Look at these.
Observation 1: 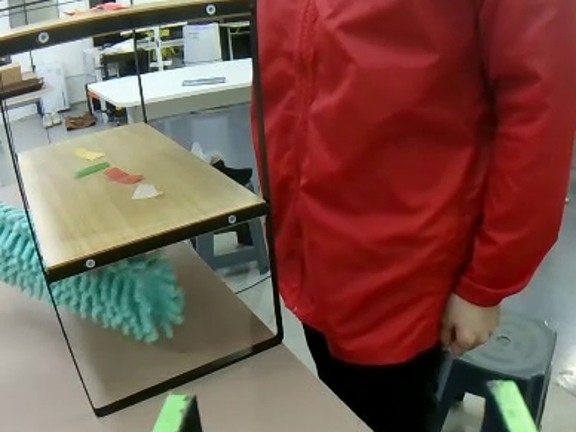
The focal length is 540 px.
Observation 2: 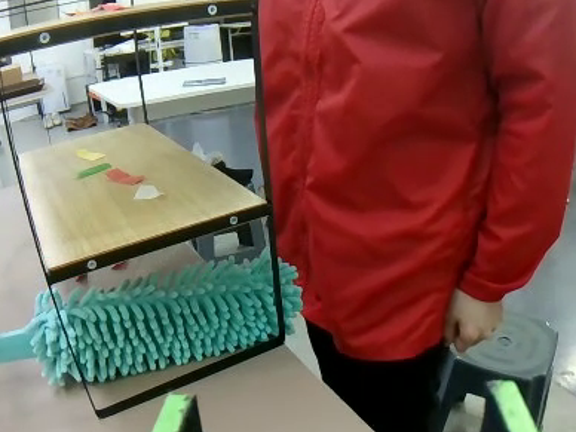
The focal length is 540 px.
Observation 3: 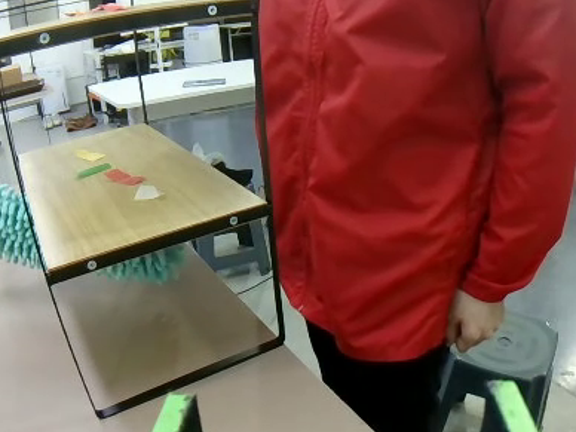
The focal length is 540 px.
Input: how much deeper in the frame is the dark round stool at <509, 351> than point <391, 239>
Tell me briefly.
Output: Approximately 630 mm.
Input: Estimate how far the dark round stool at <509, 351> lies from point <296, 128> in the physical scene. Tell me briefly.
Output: Somewhere around 874 mm.
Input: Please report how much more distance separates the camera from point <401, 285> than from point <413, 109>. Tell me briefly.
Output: It's 75 mm farther away.
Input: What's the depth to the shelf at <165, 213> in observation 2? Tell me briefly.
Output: Approximately 481 mm.
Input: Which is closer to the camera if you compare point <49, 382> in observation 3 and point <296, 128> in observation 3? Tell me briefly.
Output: Point <49, 382> in observation 3 is nearer.
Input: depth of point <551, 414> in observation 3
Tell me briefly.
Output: Close to 1449 mm.
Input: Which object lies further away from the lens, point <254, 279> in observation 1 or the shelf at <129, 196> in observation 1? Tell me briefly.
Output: That would be point <254, 279> in observation 1.
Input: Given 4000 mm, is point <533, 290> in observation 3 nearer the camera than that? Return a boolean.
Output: True
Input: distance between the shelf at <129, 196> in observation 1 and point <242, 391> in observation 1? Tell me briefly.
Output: It comes to 222 mm.
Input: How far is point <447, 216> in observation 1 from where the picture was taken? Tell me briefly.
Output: Estimated at 502 mm.
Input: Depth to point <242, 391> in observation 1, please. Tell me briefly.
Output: It's roughly 495 mm from the lens.
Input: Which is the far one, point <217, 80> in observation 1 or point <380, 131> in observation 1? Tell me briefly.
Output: Farther: point <217, 80> in observation 1
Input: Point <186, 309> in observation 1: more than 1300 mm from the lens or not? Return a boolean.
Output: False
